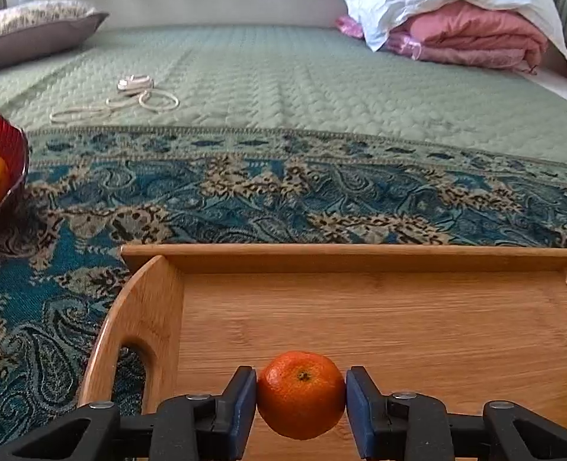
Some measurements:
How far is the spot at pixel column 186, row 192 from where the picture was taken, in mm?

386 mm

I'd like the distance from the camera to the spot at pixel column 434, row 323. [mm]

260 mm

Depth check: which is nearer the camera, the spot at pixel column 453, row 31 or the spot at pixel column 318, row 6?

the spot at pixel column 453, row 31

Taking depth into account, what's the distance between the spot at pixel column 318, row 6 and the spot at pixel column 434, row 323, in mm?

1424 mm

